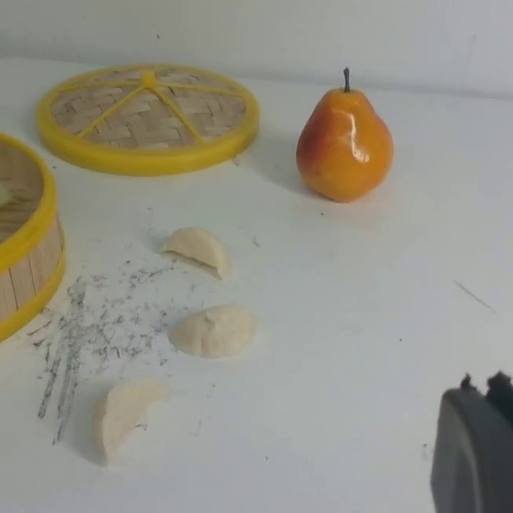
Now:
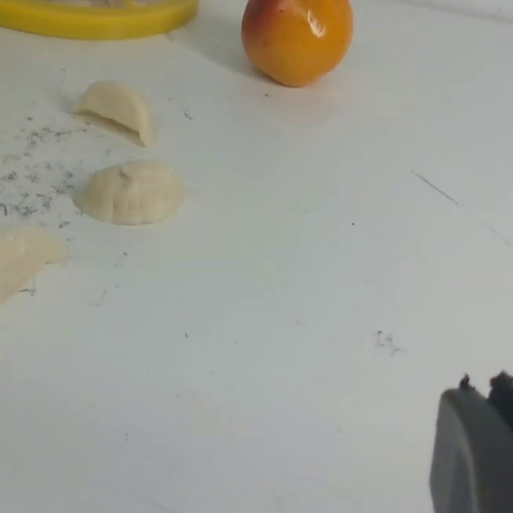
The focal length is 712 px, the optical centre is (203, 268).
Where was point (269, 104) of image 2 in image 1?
[324, 223]
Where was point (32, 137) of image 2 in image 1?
[132, 280]
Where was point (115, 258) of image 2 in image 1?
[206, 390]
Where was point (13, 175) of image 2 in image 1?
[121, 318]
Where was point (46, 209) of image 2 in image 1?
[149, 348]
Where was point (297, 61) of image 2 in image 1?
[346, 186]
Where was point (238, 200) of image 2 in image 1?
[302, 324]
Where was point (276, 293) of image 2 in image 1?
[337, 413]
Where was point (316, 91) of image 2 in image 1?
[366, 204]
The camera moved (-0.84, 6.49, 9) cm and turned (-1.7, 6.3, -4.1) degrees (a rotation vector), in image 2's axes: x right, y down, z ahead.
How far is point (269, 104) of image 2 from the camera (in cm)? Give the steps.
Match in image 1: (324, 223)
Lens distortion: small
Without the rotation = (324, 223) rotated by (1.7, -6.3, 4.1) degrees = (248, 208)
Disparity in y = 208 - 104 = 104 px
Pixels from centre = 208 - 268 = -60 px
Depth = (focal length × move down - pixels from centre × move ahead) / disparity = (712 × 6.49 - (-60) × 9) / 104 = (4620.88 - (-540)) / 104 = 5160.88 / 104 = 49.6 cm
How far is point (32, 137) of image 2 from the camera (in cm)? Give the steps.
Match in image 1: (132, 280)
Lens distortion: small
Without the rotation = (132, 280) rotated by (1.7, -6.3, 4.1) degrees = (52, 251)
Disparity in y = 251 - 137 = 114 px
Pixels from centre = 251 - 268 = -17 px
Depth = (focal length × move down - pixels from centre × move ahead) / disparity = (712 × 6.49 - (-17) × 9) / 114 = (4620.88 - (-153)) / 114 = 4773.88 / 114 = 41.9 cm
